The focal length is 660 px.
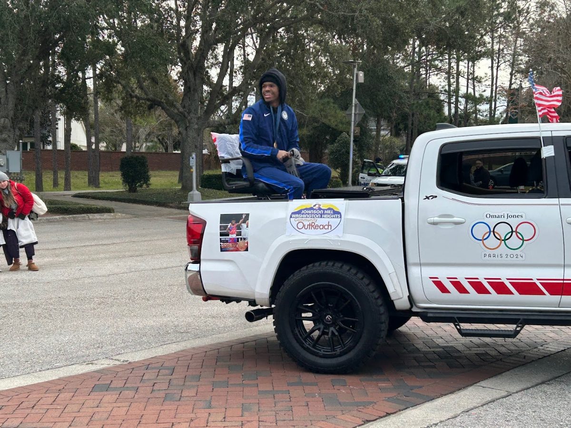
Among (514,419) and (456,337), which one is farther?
(456,337)

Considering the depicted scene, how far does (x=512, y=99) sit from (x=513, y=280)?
23736mm

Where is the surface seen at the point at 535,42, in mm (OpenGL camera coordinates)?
(8892, 6117, -23562)

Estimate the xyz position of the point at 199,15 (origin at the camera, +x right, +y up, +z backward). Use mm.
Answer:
(-2825, 6535, -21797)

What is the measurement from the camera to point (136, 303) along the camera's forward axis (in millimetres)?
7938

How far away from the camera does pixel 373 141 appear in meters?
47.3

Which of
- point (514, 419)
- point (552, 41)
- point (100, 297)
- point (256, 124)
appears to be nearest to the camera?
point (514, 419)

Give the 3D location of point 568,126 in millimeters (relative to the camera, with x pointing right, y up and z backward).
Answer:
(2026, 625, -4746)

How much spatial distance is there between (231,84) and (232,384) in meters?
24.3

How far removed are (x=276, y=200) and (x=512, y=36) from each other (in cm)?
2870

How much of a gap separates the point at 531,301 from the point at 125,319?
4.28 m

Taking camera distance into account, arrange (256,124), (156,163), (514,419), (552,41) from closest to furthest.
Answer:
(514,419)
(256,124)
(552,41)
(156,163)

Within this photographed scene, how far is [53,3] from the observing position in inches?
653

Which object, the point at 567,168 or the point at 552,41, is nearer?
the point at 567,168

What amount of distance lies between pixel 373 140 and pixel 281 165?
42.4 meters

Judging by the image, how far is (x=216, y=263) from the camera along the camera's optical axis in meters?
5.26

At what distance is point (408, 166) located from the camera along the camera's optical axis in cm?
492

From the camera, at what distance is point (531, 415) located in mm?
4148

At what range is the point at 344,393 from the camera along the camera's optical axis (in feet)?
15.1

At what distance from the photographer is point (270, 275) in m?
5.11

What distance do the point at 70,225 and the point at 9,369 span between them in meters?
13.0

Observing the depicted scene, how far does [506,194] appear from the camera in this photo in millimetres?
4734

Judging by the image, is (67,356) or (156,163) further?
(156,163)
